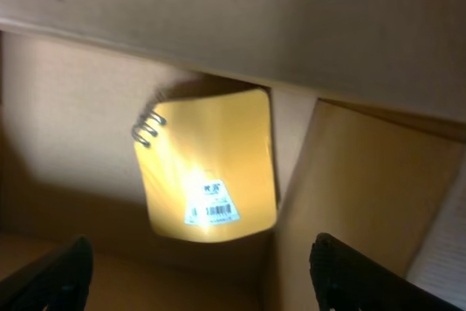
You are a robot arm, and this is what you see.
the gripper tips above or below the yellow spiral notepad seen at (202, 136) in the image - Below.
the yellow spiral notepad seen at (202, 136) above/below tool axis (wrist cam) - Up by 18 mm.
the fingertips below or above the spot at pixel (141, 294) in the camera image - Above.
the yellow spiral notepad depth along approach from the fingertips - 65 mm.
